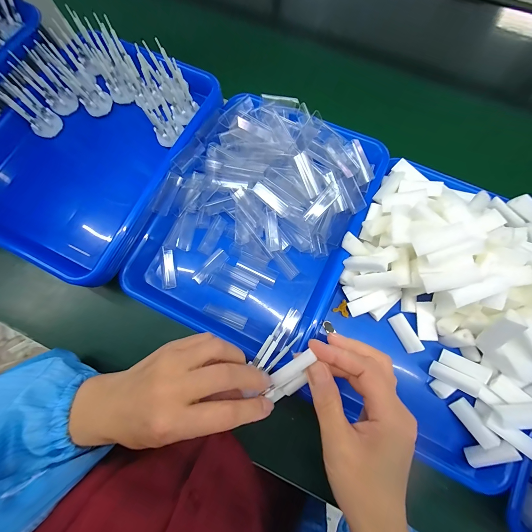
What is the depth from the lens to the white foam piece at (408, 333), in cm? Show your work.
Edge pixels: (393, 315), (417, 352)
True size across the view ≈ 5.3 cm
Size in the image = √((417 - 393)² + (352 - 315)²) = 44 px
Focal length ≈ 250 px
Depth = focal length · true size / size in the image = 250 · 5.3 / 44 = 30.1 cm
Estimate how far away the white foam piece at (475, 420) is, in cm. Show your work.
Edge pixels: (455, 401), (494, 447)
True size across the view ≈ 6.6 cm
Size in the image = √((494 - 455)² + (447 - 401)²) = 60 px
Depth = focal length · true size / size in the image = 250 · 6.6 / 60 = 27.5 cm
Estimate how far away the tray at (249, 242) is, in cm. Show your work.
Edge pixels: (306, 108), (197, 331)
True size across the view ≈ 32.8 cm
Size in the image = √((306 - 197)² + (331 - 108)²) = 248 px
Depth = focal length · true size / size in the image = 250 · 32.8 / 248 = 33.1 cm
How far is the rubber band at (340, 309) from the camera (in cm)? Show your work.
Edge pixels: (344, 299), (344, 317)
True size across the view ≈ 2.2 cm
Size in the image = 317 - 299 = 18 px
Depth = focal length · true size / size in the image = 250 · 2.2 / 18 = 30.6 cm
